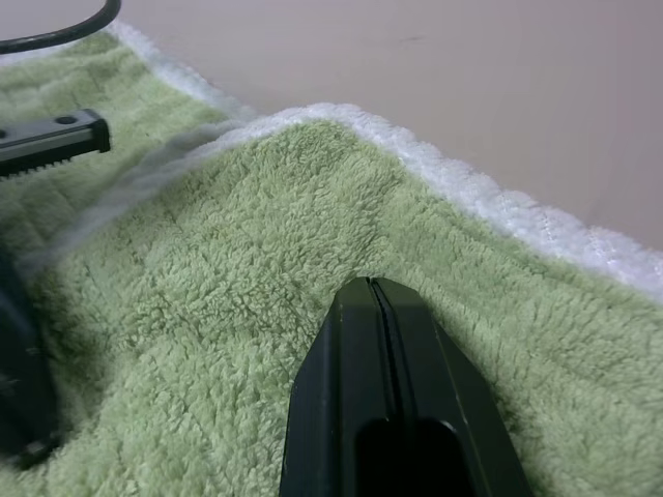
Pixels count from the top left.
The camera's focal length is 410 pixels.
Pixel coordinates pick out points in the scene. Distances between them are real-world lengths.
Based on this photo, what's the distance between point column 138, row 283 and point column 440, row 214? Reply in plain English.
Looks like 0.078 metres.
Check: point column 343, row 315 nearer than 0.2 metres to camera? True or false?
true
Point column 138, row 283 vs point column 48, row 192: is the first one nearer the camera? True or false?
true
camera to point column 56, row 417 distance pls
Reply in plain English.
It's roughly 0.083 metres from the lens.
